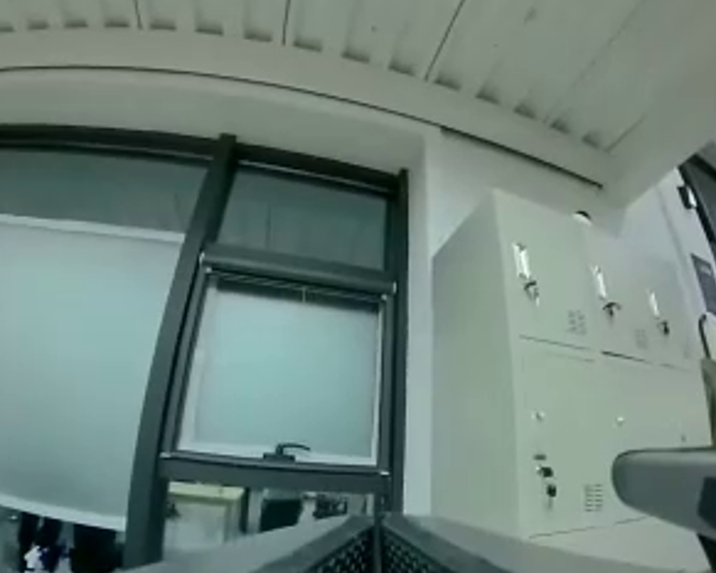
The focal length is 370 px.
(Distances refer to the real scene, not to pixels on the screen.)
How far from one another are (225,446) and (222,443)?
0.013 metres

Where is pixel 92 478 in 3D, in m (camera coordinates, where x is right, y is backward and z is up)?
(-0.972, -1.065, -0.656)

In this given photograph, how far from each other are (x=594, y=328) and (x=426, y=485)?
2.232 ft

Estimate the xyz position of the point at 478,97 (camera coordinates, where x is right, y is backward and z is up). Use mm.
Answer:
(628, -1868, 1027)

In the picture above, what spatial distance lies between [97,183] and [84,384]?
1039 mm

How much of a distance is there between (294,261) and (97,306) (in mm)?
835

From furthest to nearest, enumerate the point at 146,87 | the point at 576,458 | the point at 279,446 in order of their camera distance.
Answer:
the point at 146,87
the point at 279,446
the point at 576,458

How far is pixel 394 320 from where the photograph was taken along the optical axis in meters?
1.561

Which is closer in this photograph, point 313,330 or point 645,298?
point 645,298

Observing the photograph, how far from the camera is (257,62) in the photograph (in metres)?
1.616

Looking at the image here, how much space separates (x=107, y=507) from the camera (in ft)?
3.390

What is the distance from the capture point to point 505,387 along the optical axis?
767 mm

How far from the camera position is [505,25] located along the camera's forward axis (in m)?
1.498

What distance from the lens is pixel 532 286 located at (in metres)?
0.886

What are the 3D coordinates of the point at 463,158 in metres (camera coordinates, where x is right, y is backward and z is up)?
(0.511, -1.774, 0.638)

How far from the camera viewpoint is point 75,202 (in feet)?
5.229

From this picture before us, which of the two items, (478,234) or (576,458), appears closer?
(576,458)

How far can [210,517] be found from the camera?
1159 mm

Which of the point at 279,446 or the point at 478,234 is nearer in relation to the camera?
the point at 478,234

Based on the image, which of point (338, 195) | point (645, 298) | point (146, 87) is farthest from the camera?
point (338, 195)

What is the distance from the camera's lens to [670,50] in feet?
4.493

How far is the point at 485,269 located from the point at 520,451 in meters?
0.481

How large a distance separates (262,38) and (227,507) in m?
2.050
